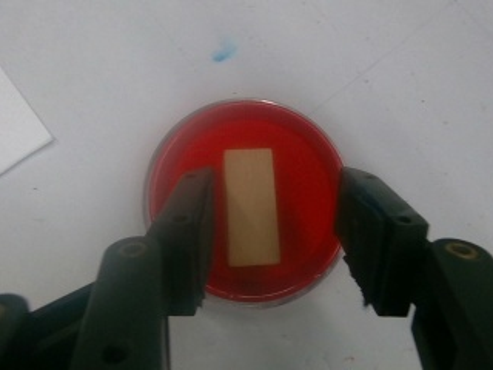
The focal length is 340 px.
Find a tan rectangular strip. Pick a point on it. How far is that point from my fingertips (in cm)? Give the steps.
Where the fingertips would meet: at (275, 204), depth ~ 11.2 cm
Tan rectangular strip: at (251, 207), depth ~ 8.7 cm
Ahead = object depth - fingertip depth = 8.7 - 11.2 = -2.5 cm
Right of the fingertips ~ -0.8 cm
Down from the fingertips ~ -0.1 cm
Straight-line distance = sqrt(ahead**2 + right**2 + down**2) = sqrt((-2.5)**2 + (-0.8)**2 + (-0.1)**2) = 2.6 cm
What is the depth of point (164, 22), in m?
0.150
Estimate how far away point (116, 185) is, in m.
0.134
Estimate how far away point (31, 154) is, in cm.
13.2
